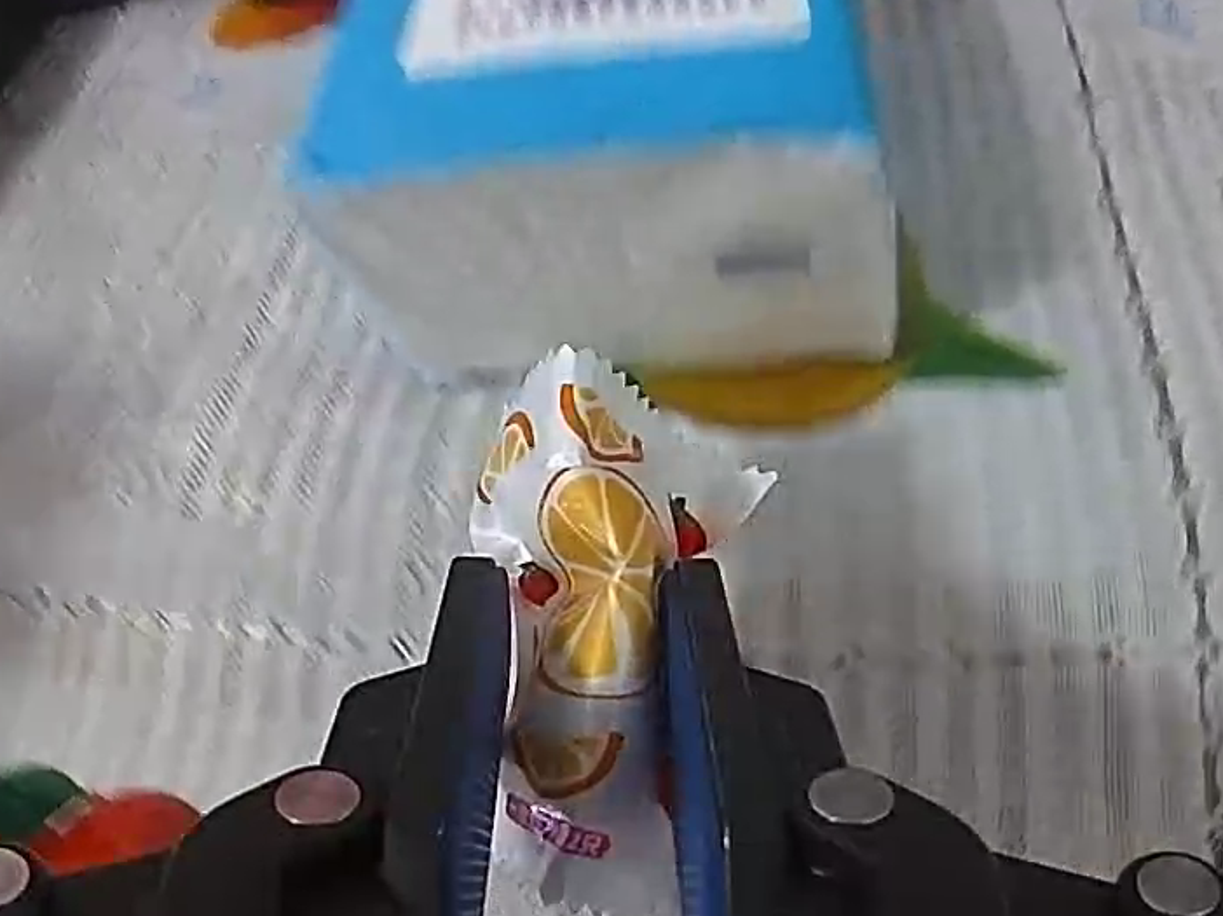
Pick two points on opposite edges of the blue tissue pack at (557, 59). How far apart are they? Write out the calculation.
Real size ≈ 8.6 cm
Edge pixels: (312, 93), (855, 19)
Size in pixels = sqrt((855 - 312)^2 + (93 - 19)^2) = 548 px
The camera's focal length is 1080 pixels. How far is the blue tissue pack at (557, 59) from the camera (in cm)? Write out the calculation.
Distance from the camera = focal length * real size / size in pixels = 1080 * 8.6 / 548 = 16.9 cm
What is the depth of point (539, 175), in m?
0.151
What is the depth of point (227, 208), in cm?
24.7
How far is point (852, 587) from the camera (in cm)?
15.9
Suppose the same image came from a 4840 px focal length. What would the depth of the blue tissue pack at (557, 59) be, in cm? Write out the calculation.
Distance from the camera = focal length * real size / size in pixels = 4840 * 8.6 / 548 = 76.0 cm
